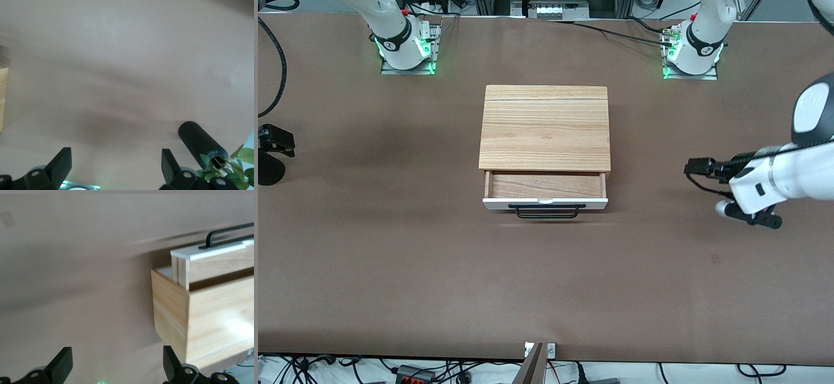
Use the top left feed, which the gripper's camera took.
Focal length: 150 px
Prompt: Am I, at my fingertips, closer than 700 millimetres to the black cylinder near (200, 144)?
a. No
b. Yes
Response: b.

